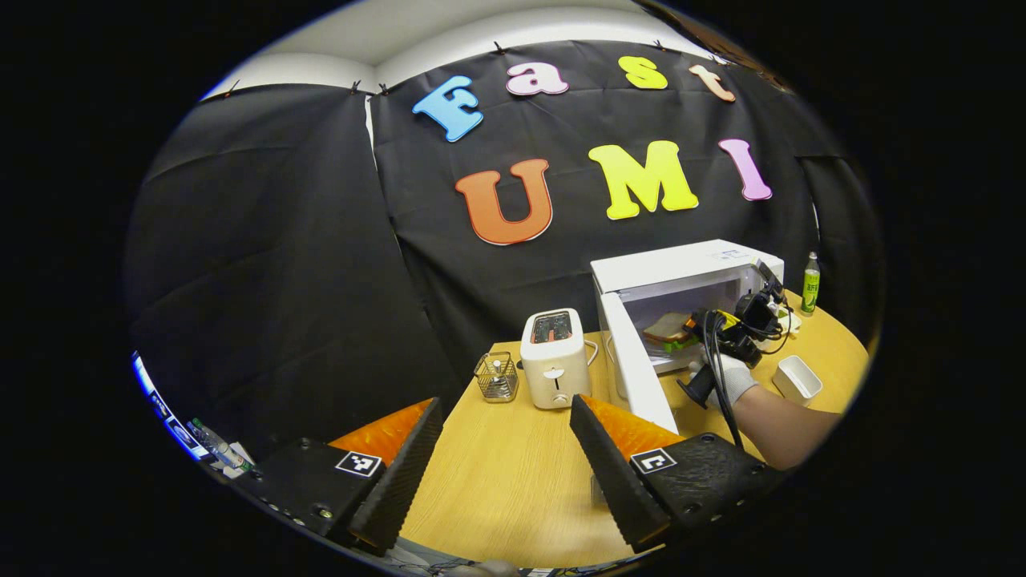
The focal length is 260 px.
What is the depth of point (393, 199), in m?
0.731
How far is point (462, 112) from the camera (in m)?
0.669
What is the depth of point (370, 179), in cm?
65.3
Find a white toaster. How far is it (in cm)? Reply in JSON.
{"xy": [554, 357], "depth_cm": 40.9}
